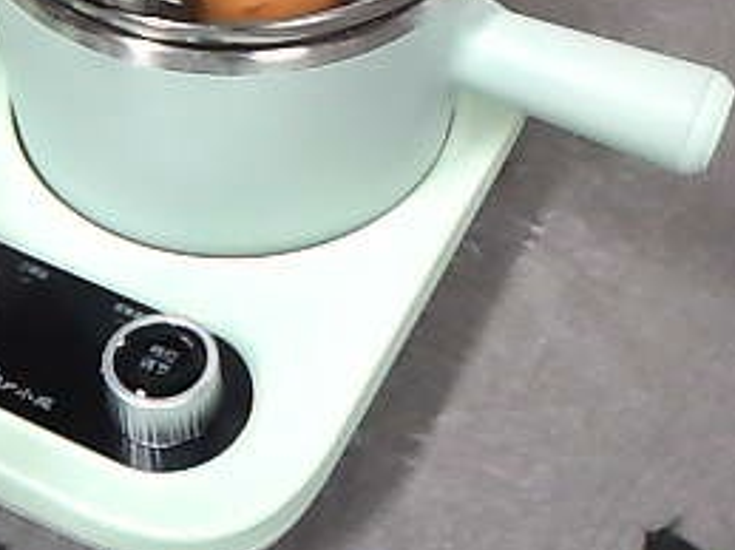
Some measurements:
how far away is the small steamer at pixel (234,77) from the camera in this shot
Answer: 34.1 centimeters
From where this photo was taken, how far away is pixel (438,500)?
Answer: 41.7 centimeters
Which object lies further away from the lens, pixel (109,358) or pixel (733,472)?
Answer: pixel (733,472)
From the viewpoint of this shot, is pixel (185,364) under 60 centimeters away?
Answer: yes
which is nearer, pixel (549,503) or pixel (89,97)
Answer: pixel (89,97)
